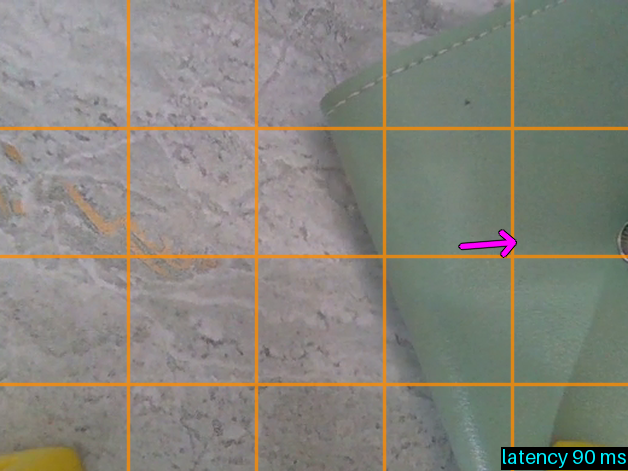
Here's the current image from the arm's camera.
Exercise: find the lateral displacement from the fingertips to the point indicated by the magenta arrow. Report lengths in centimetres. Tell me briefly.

4 centimetres right, more or less.

